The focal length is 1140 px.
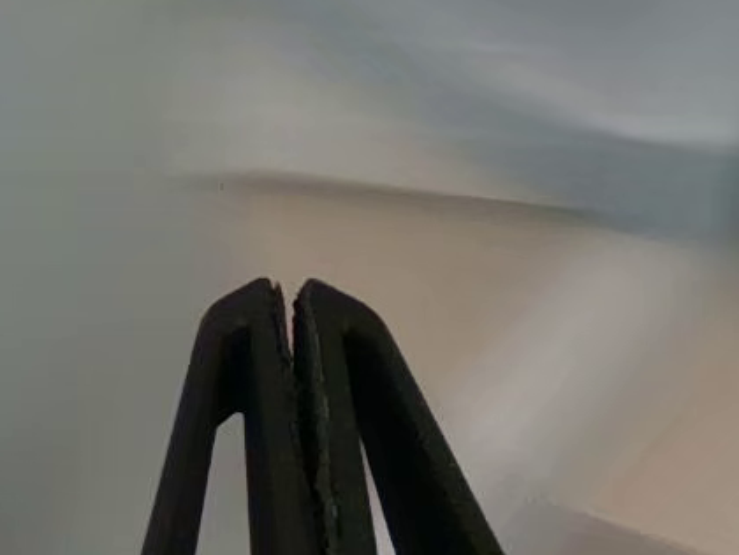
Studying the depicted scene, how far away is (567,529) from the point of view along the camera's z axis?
467mm

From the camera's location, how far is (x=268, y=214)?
56.8 cm

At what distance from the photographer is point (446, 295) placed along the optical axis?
1.747 feet

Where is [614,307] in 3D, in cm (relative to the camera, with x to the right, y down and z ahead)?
(10.5, 1.4, 52.7)

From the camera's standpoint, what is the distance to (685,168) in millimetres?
491

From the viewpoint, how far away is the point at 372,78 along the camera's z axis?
0.563m

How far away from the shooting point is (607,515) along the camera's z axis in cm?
45.6

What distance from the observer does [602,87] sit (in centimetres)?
54.8

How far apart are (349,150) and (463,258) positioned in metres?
0.074

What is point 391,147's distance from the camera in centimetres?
55.1

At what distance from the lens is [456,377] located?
50.1 cm

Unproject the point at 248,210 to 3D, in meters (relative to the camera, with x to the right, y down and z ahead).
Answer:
(-0.060, -0.033, 0.567)

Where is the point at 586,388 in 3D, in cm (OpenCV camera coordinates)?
(8.8, 4.7, 49.7)
